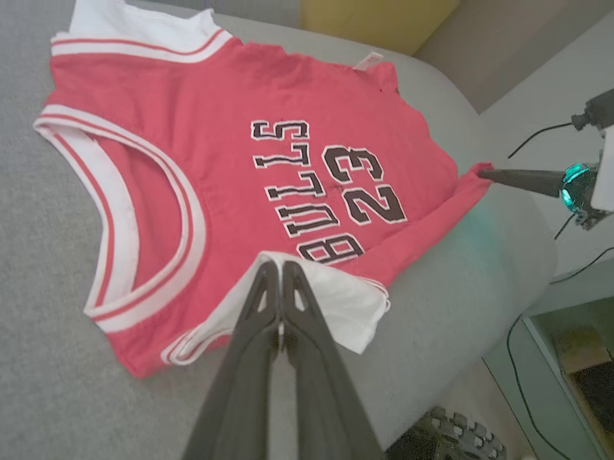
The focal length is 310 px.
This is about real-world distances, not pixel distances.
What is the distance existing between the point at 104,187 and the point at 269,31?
1.087 feet

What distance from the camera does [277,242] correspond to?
245mm

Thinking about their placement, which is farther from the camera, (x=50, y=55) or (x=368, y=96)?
(x=368, y=96)

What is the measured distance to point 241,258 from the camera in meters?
0.221

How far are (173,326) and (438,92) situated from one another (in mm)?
627

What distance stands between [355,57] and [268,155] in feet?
1.000

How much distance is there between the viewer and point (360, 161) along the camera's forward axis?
336mm

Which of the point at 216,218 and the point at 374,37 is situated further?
the point at 374,37

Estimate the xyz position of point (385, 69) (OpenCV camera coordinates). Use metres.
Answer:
(0.112, -0.229, 0.464)

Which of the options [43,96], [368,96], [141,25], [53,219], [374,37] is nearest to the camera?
[53,219]

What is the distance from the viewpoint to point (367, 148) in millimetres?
362

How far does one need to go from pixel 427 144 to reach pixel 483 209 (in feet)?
0.423

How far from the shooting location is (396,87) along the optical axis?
0.475 m

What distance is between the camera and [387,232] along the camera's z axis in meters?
0.319

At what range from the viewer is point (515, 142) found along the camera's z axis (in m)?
0.951

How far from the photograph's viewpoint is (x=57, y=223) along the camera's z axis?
0.561ft

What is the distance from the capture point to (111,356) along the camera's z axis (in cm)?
16.0

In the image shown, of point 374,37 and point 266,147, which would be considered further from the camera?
point 374,37

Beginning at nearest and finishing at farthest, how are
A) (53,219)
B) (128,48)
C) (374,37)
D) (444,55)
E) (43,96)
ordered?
(53,219) → (43,96) → (128,48) → (374,37) → (444,55)

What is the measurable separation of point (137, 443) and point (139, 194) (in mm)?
147

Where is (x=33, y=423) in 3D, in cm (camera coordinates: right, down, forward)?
(-13.3, 9.5, 13.2)

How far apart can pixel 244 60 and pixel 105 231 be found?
217 millimetres

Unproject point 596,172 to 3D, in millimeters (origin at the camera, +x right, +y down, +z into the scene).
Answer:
(265, -53, 301)
